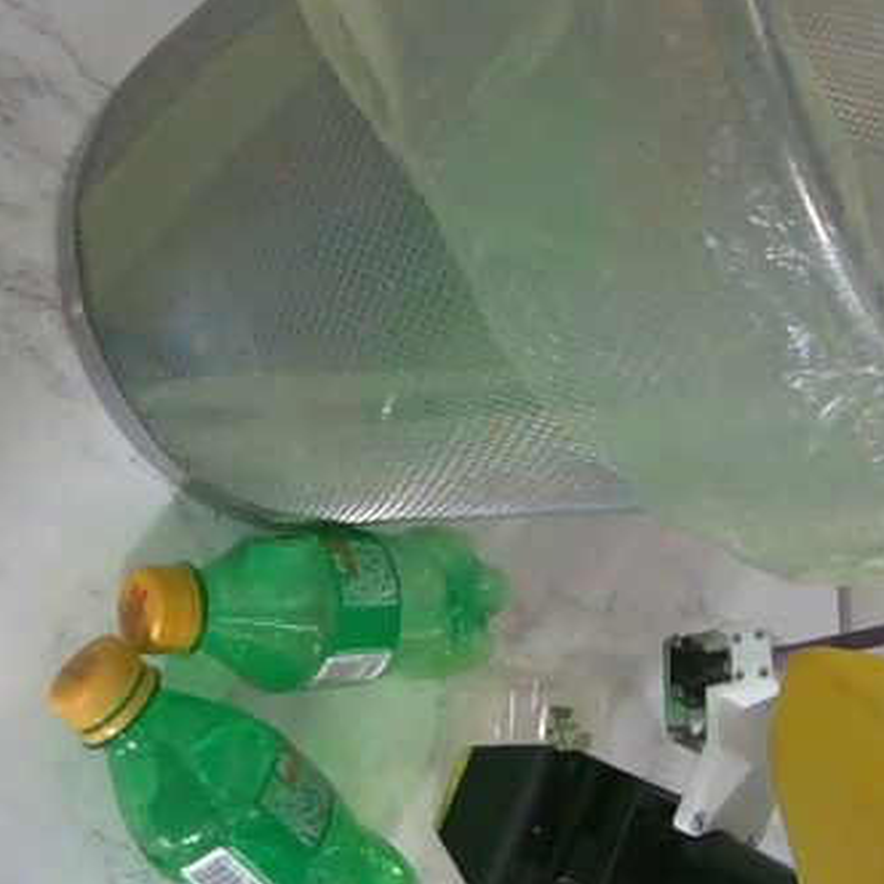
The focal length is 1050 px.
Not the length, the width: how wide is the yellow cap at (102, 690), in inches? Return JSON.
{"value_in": 1.1}
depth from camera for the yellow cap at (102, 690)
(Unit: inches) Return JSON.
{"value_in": 12.8}
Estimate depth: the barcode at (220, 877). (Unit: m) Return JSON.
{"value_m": 0.329}
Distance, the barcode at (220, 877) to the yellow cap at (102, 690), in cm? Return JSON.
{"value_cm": 7.1}
